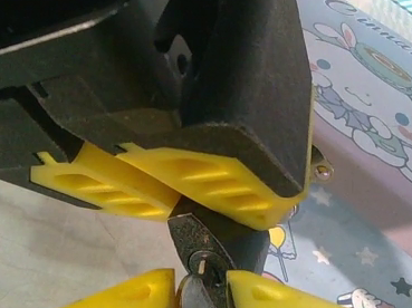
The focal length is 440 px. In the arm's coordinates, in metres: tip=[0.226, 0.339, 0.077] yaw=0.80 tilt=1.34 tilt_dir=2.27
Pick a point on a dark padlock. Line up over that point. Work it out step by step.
Dark padlock: pixel (221, 232)
Going straight down, the gripper lands at: (202, 292)
Gap right in the image ≈ 0.004 m
Gap up in the image ≈ 0.015 m
Image right, in the arm's axes = (cos(yaw), sin(yaw)) = (cos(0.80), sin(0.80)) = (0.697, 0.717)
Image up, in the arm's axes = (-sin(yaw), cos(yaw)) = (-0.717, 0.697)
Move = gap right · image right + gap up · image up = 0.004 · (0.697, 0.717) + 0.015 · (-0.717, 0.697) = (-0.008, 0.013) m
Goal = tip + move = (0.226, 0.339) + (-0.008, 0.013) = (0.218, 0.352) m
Distance to move = √((-0.008)² + 0.013²) = 0.015 m
Lined up before moving (within 0.02 m)? 0.015 < 0.02, so yes
